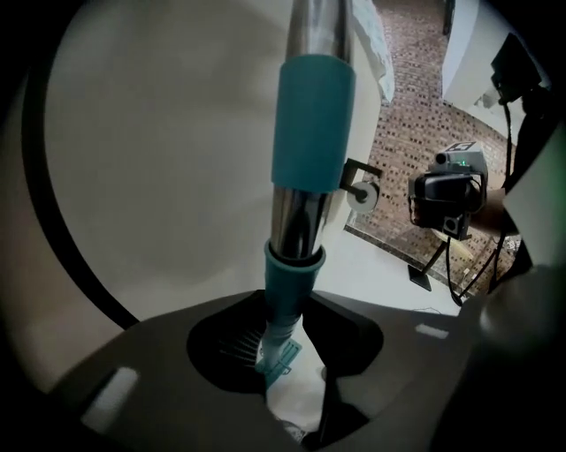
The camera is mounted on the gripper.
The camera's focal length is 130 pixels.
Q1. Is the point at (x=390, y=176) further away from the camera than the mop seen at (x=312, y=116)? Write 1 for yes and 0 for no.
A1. 1

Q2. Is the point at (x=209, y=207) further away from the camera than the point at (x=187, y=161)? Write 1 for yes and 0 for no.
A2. 1

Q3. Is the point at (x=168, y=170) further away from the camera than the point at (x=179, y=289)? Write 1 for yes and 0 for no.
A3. 0

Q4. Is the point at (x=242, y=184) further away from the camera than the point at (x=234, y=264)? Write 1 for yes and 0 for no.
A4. 0

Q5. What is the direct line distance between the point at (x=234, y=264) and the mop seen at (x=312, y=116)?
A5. 19.2 cm

